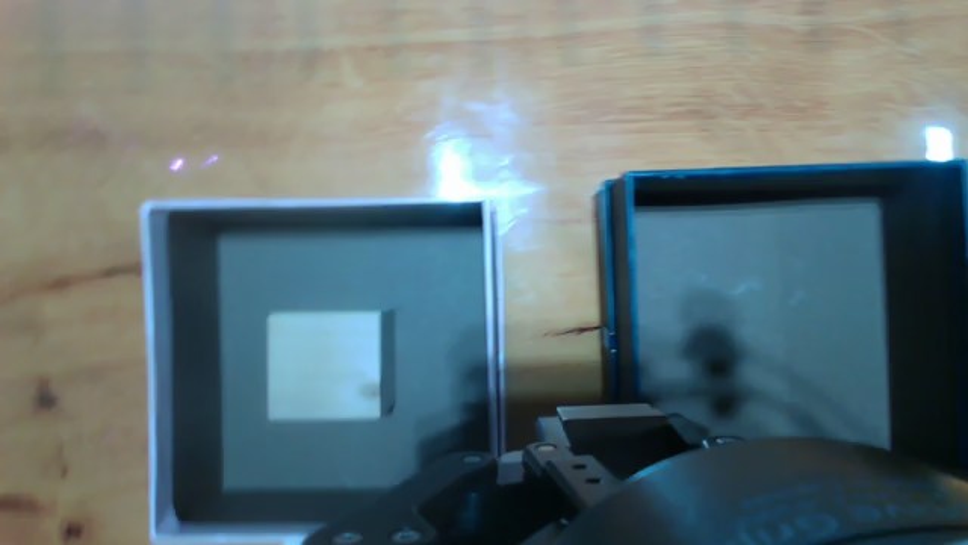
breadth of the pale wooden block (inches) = 2.0
